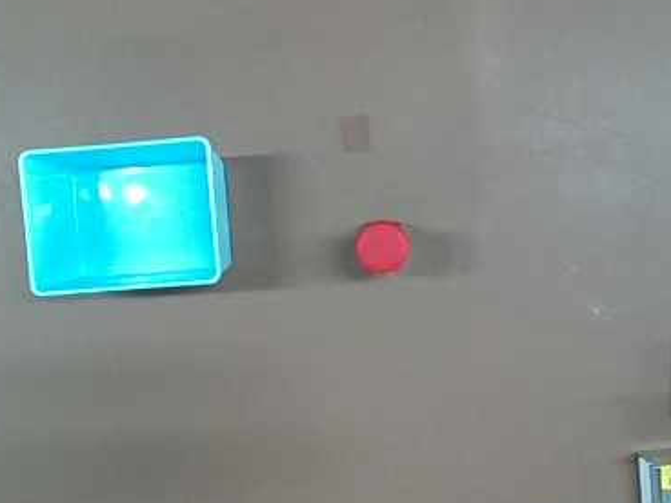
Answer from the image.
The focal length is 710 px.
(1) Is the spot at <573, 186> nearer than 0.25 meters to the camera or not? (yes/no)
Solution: no
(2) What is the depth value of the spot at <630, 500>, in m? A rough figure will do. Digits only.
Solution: 0.57
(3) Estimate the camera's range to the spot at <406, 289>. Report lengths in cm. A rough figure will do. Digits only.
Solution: 58
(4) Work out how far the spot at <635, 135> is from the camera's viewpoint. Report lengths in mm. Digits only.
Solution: 566
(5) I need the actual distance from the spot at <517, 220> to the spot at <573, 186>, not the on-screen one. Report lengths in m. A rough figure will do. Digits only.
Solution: 0.05
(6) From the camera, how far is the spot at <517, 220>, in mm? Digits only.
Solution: 574
